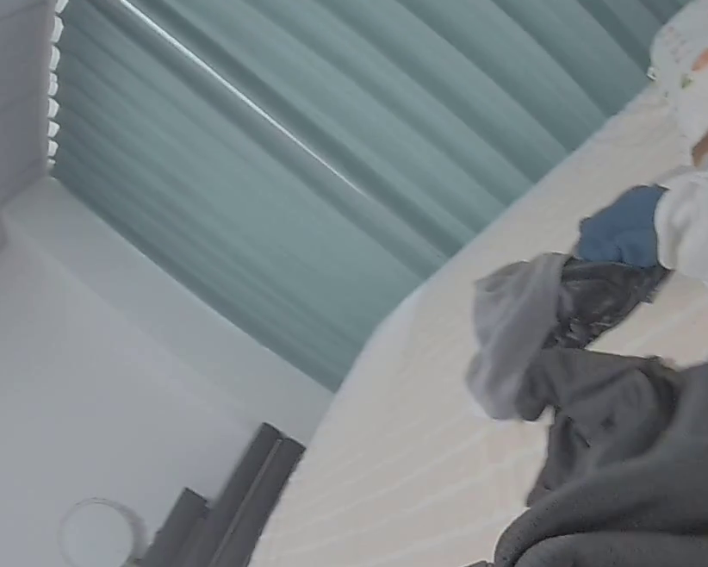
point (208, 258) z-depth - 9.6 ft
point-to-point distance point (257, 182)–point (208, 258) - 2.7 ft
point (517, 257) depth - 3.3 ft
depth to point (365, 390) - 4.8 ft
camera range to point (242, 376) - 10.2 ft
